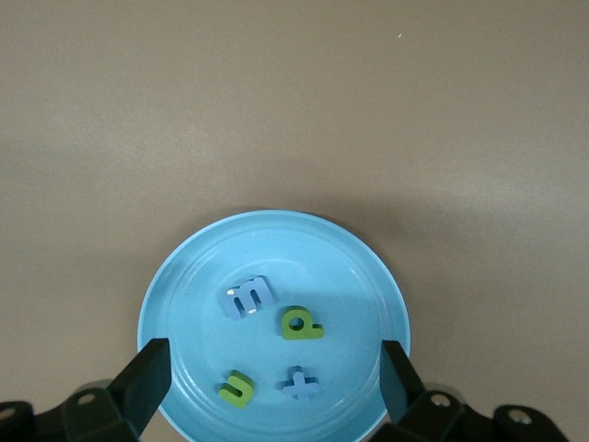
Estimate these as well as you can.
What's the depth of point 444,34 in this frame?
Answer:
265mm.
How far does the camera sit from point 422,137?
Answer:
273mm.
Does the photo show a plate?
Answer:
Yes.
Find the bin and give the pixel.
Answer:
No bin in view.
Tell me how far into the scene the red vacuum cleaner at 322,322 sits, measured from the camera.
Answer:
Not in the image.
